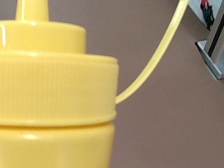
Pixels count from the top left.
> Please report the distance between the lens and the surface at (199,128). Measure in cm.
43.5 centimetres
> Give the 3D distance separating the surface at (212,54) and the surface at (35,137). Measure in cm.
48.1 centimetres
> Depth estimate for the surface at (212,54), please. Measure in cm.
52.5 centimetres
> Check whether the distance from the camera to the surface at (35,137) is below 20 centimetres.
yes
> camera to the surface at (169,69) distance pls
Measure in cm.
51.4 centimetres
